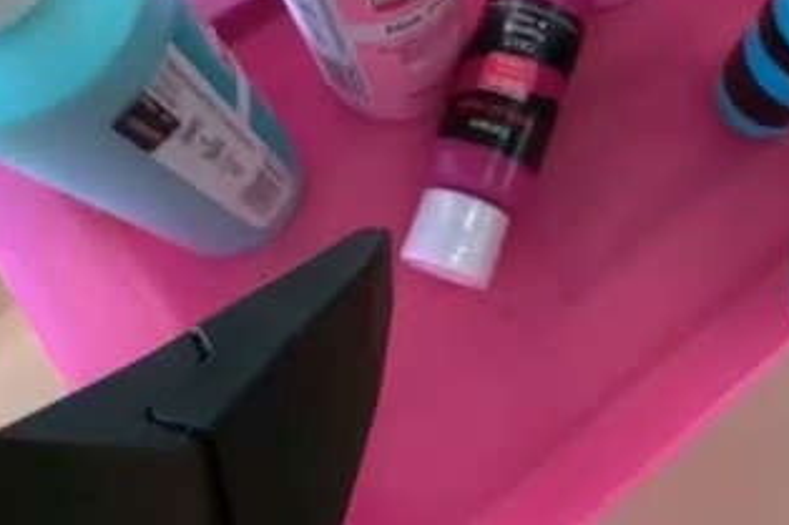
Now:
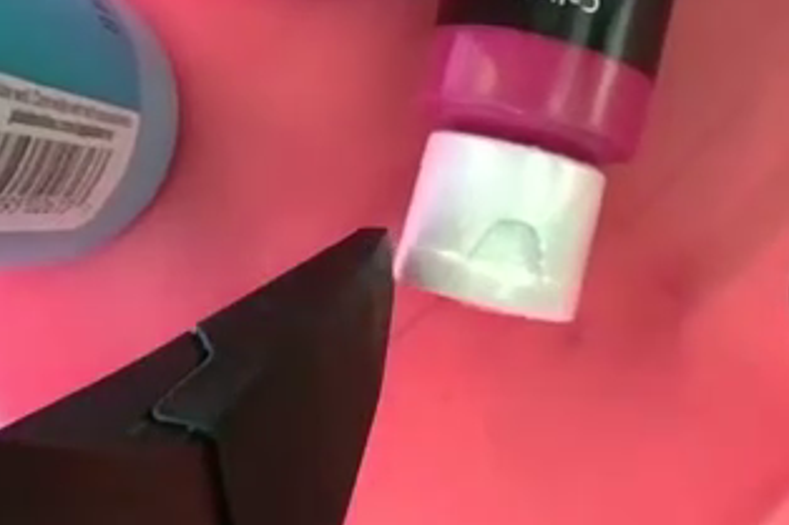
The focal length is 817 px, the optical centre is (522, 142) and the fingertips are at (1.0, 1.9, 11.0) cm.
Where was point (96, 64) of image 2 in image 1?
[282, 148]
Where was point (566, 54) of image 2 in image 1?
[492, 155]
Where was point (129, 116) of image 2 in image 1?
[290, 175]
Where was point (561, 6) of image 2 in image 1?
[491, 133]
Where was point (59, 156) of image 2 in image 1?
[271, 188]
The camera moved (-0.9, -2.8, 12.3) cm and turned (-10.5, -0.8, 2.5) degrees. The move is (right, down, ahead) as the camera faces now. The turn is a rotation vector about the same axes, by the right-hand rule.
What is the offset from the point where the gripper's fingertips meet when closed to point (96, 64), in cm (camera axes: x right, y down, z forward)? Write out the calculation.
Same point in image 1: (282, 148)
Lens distortion: small
Without the rotation = (282, 148) rotated by (10.5, 0.8, -2.5) degrees = (288, 8)
Shift in x = 288 - 96 = 192 px
Pixels from centre = 288 - 522 = -234 px
Depth = (focal length × move right - pixels from centre × move ahead) / shift = (817 × (-0.9) - (-234) × 12.3) / 192 = (-735.3 - (-2878.2)) / 192 = 2142.9 / 192 = 11.2 cm
Right of the camera = (x - centre x) × depth / focal length = (96 - 522) × 11.2 / 817 = -5.8 cm
Down from the camera = (y - centre y) × depth / focal length = (64 - 142) × 11.2 / 817 = -1.1 cm
Offset = (right, down, depth) - fingertips = (-5.8, -1.1, 11.2) - (1.0, 1.9, 11.0) = (-6.8, -3.0, 0.2) cm
Is that point where the fingertips would close? no
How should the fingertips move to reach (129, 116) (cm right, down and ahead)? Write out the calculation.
Same point in image 1: (290, 175)
Lens distortion: small
Without the rotation = (290, 175) rotated by (10.5, 0.8, -2.5) degrees = (299, 35)
Shift in x = 299 - 129 = 170 px
Pixels from centre = 299 - 522 = -223 px
Depth = (focal length × move right - pixels from centre × move ahead) / shift = (817 × (-0.9) - (-223) × 12.3) / 170 = (-735.3 - (-2742.9)) / 170 = 2007.6 / 170 = 11.8 cm
Right of the camera = (x - centre x) × depth / focal length = (129 - 522) × 11.8 / 817 = -5.7 cm
Down from the camera = (y - centre y) × depth / focal length = (116 - 142) × 11.8 / 817 = -0.4 cm
Offset = (right, down, depth) - fingertips = (-5.7, -0.4, 11.8) - (1.0, 1.9, 11.0) = (-6.7, -2.3, 0.8) cm
Is that point where the fingertips would close? no
